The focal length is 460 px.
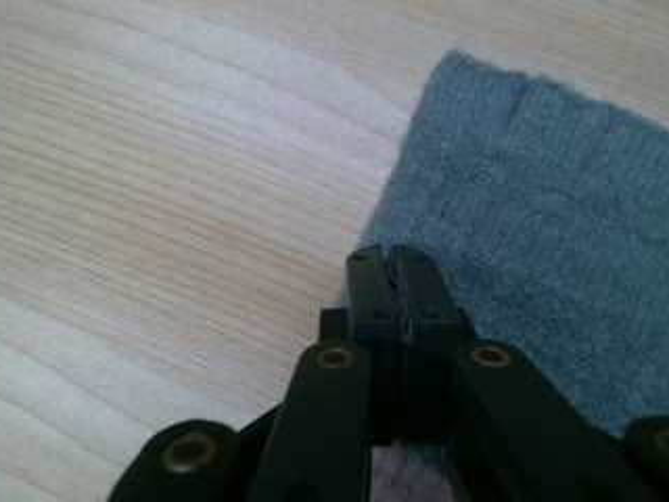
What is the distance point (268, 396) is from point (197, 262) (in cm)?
4.1

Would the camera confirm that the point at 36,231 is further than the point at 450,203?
Yes

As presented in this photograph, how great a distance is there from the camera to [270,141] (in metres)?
0.13

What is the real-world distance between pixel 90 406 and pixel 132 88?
0.298 ft

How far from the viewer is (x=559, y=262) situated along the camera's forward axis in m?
0.10

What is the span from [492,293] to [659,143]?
6.8cm

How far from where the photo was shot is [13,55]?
141 millimetres

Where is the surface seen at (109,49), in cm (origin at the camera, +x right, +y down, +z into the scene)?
(-6.8, -6.1, 13.8)

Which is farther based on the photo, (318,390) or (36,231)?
(36,231)

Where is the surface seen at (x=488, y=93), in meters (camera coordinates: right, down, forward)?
(0.038, -0.039, 0.110)

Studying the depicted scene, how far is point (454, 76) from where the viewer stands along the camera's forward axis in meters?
0.12

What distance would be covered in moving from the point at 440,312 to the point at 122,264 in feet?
0.30

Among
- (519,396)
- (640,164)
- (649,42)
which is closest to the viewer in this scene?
(519,396)

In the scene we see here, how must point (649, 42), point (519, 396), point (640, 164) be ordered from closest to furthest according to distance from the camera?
point (519, 396), point (640, 164), point (649, 42)

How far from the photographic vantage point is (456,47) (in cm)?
12.8

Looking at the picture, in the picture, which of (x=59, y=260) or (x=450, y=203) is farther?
(x=59, y=260)

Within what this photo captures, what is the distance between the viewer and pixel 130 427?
0.396 ft

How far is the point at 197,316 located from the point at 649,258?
0.11 metres

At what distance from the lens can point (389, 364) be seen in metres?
0.08

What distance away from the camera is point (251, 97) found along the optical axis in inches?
5.15

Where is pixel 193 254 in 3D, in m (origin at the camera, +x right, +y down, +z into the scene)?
(-0.039, 0.001, 0.126)

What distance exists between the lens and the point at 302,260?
0.12 metres
